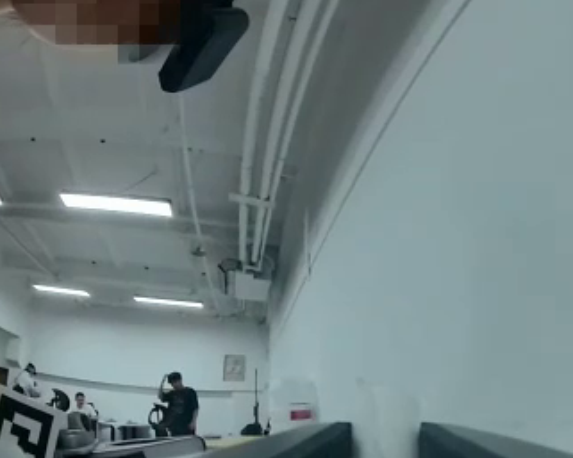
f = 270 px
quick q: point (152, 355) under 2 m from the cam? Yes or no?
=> no
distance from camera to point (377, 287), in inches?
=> 32.0 in
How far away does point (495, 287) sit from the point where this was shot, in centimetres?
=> 34.9 cm
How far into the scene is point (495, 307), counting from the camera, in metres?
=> 0.339 m
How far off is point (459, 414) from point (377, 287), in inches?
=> 19.3 in
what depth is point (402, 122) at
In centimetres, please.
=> 85.5 cm
